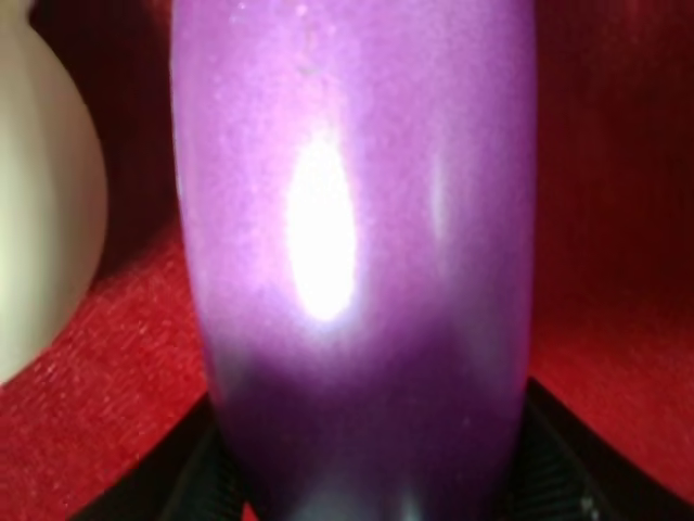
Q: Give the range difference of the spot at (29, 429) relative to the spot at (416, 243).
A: 10.9cm
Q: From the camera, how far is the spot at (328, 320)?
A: 7.6cm
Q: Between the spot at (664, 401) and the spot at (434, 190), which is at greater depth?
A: The spot at (664, 401)
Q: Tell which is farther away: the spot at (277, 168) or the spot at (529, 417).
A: The spot at (529, 417)
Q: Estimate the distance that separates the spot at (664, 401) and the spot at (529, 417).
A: 10.3cm
